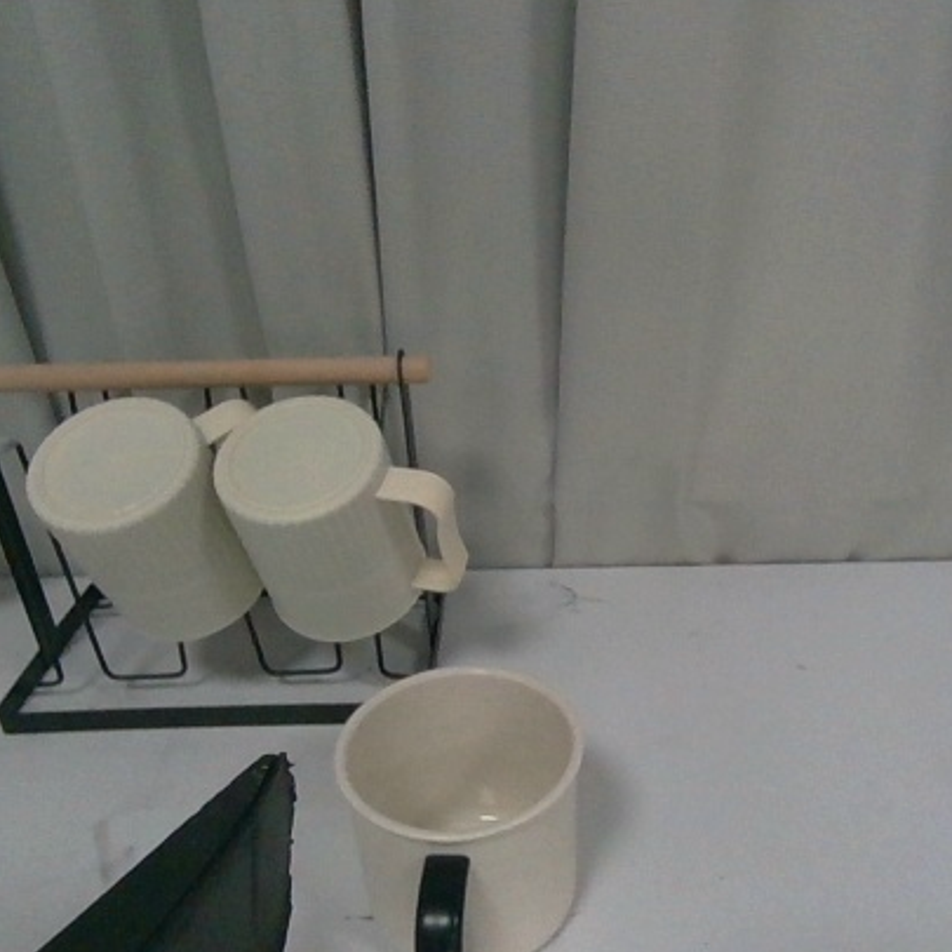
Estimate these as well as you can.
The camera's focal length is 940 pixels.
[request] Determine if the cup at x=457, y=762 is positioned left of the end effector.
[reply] yes
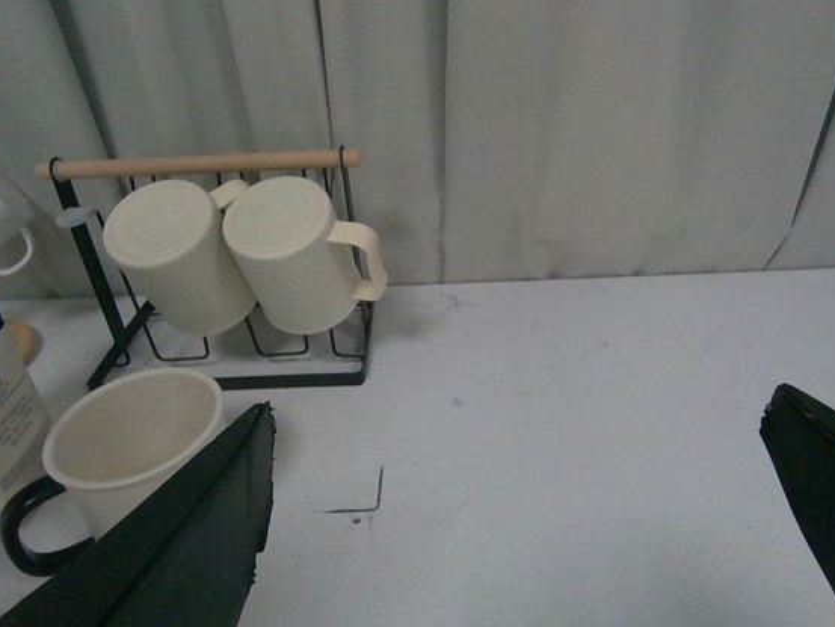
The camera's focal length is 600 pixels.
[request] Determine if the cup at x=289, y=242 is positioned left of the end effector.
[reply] yes
